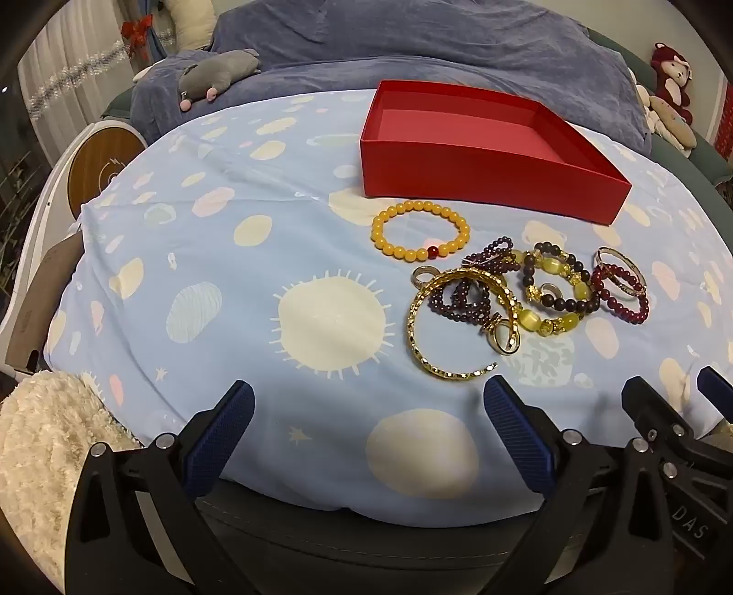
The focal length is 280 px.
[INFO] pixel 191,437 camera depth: 0.067 m
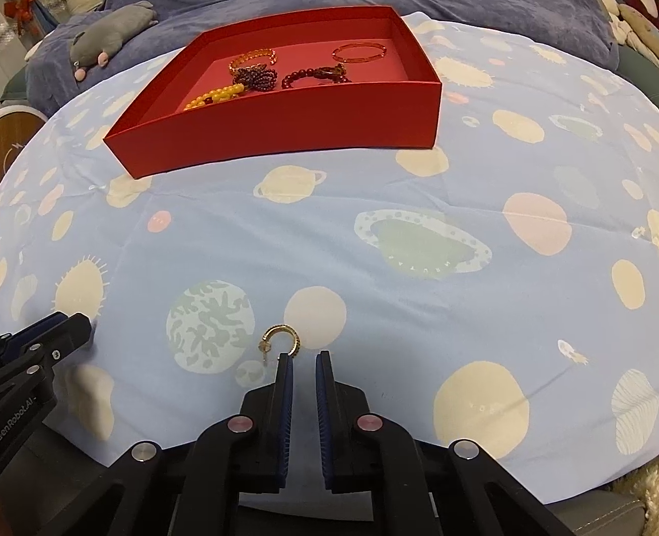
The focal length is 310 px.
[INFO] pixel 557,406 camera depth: 0.106 m
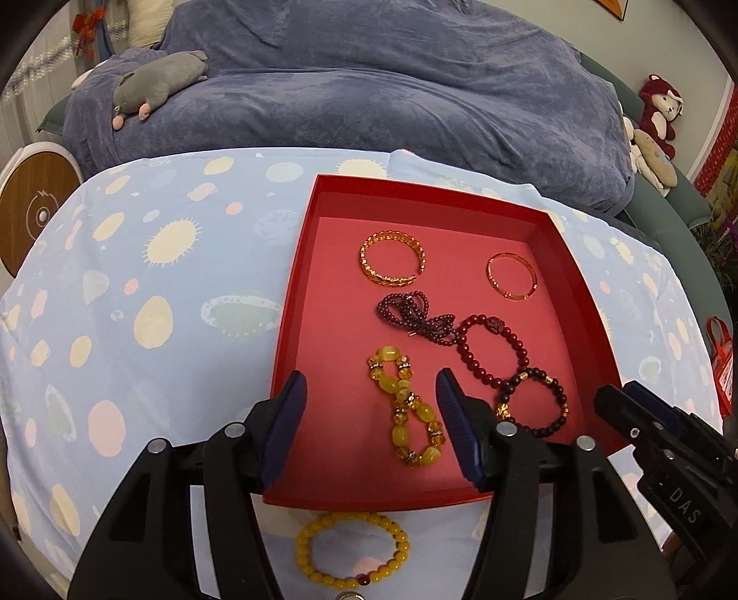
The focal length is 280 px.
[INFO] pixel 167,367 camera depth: 0.166 m
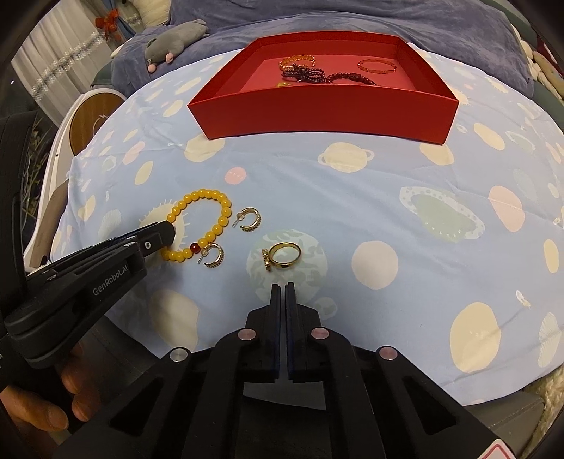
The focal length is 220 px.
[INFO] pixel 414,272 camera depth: 0.115 m
